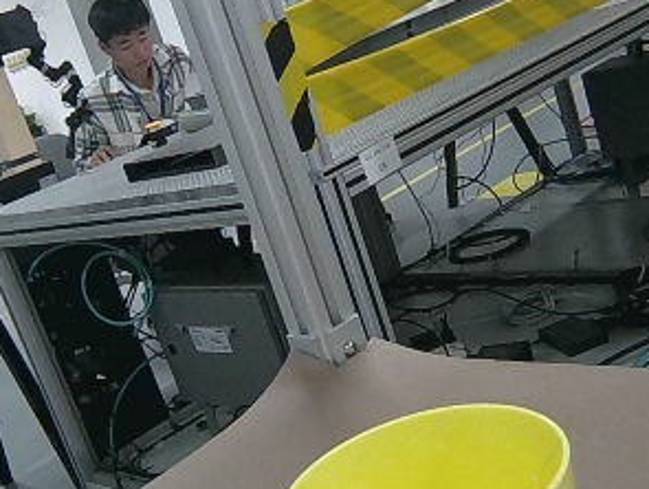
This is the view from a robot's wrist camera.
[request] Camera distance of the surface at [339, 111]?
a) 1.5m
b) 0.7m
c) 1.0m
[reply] a)
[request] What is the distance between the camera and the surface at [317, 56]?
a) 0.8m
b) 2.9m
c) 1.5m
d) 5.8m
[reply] c)
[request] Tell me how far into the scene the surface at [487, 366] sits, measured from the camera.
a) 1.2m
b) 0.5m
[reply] b)
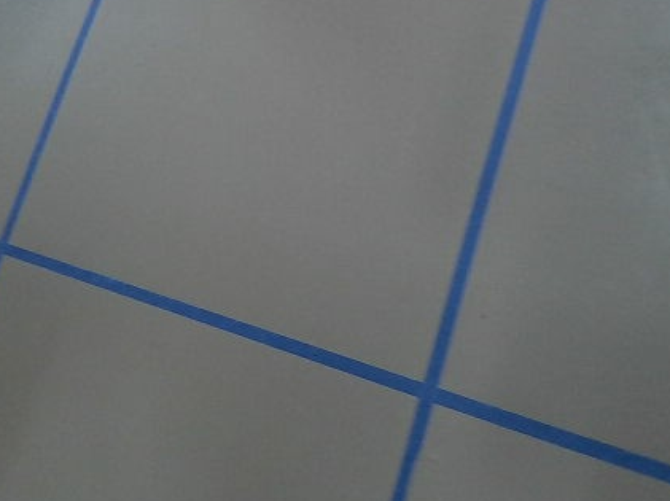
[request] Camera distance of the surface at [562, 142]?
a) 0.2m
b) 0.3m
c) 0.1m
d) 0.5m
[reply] d)
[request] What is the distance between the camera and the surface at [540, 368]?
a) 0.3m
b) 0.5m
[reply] b)
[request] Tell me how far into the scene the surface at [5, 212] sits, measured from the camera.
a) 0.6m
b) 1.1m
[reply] a)
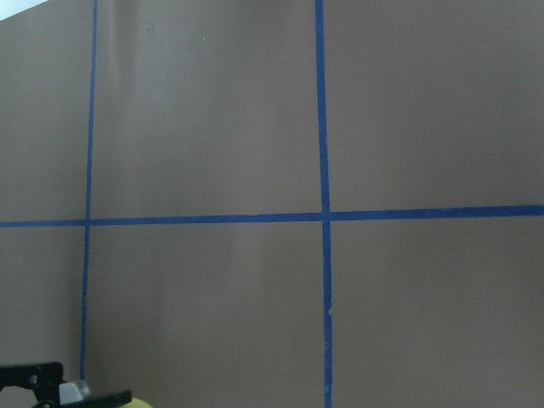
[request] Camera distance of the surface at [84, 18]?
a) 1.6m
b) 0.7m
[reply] b)
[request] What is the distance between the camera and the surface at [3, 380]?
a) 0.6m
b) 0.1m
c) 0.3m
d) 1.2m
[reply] c)
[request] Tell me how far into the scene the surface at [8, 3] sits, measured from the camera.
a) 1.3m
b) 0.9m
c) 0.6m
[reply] b)
